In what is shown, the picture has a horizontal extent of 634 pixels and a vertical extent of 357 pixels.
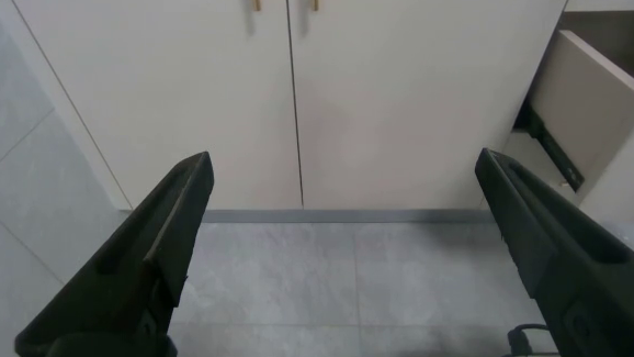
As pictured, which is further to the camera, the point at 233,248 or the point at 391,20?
the point at 233,248

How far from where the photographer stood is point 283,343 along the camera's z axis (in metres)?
0.743

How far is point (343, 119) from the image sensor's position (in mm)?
661

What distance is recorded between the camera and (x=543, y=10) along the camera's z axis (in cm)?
51.7

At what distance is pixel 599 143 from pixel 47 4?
0.807m

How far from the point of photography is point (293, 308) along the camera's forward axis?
0.802 metres

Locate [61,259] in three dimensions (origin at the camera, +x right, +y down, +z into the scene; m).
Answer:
(-0.484, 0.154, 0.675)

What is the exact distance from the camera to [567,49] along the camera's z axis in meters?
0.536

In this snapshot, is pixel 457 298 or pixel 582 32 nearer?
pixel 582 32

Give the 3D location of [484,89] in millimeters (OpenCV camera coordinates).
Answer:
(290, -154, 615)

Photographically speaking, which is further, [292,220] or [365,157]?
[292,220]

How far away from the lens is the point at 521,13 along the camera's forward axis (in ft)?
1.710

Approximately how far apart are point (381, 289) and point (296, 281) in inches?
7.84

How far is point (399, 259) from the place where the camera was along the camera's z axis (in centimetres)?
88.8

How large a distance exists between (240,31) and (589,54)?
19.92 inches

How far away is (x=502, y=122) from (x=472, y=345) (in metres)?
0.453

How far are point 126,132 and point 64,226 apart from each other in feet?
0.706

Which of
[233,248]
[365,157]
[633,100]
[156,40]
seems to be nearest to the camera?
[633,100]

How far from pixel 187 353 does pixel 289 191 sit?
394mm

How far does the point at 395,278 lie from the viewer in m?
0.848

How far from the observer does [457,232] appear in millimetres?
940

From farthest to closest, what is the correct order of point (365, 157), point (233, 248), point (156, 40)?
point (233, 248) → point (365, 157) → point (156, 40)

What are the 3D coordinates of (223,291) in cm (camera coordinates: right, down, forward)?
(-22.0, 26.4, 83.8)
